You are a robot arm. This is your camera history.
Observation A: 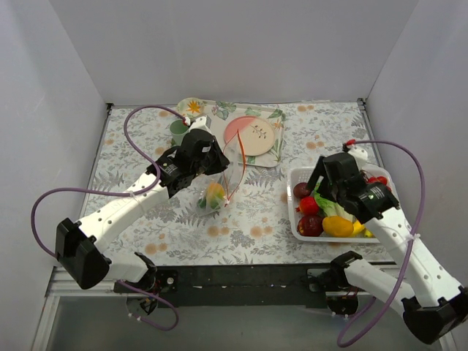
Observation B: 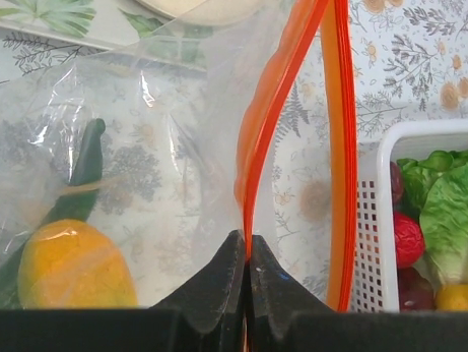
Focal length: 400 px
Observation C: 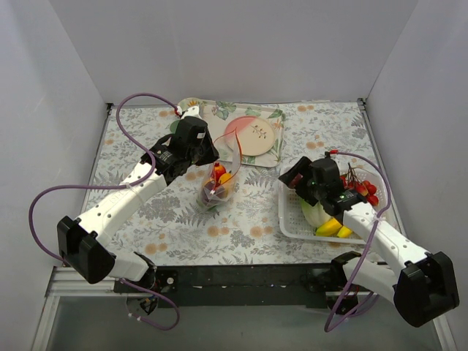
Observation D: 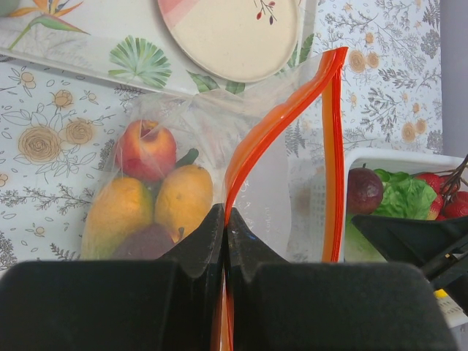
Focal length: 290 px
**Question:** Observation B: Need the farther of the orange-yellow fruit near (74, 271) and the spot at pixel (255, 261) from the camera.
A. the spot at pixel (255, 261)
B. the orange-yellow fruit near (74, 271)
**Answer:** B

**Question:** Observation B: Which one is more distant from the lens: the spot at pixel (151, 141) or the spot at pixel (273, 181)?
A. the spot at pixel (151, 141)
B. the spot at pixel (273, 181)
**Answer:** B

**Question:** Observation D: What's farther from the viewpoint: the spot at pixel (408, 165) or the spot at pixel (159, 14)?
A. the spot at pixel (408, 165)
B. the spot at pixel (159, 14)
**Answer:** A

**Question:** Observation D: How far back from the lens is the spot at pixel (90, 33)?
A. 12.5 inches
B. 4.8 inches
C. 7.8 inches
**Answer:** A

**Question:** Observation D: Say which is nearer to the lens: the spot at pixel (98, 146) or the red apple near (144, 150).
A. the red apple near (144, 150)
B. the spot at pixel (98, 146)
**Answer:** A

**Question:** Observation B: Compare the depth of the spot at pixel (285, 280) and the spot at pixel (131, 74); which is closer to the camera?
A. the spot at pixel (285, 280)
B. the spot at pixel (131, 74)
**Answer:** A

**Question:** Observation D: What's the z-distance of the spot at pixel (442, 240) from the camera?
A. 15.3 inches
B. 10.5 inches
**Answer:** B

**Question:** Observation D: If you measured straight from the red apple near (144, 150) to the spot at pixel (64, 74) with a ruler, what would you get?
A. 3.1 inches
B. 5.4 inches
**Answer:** B

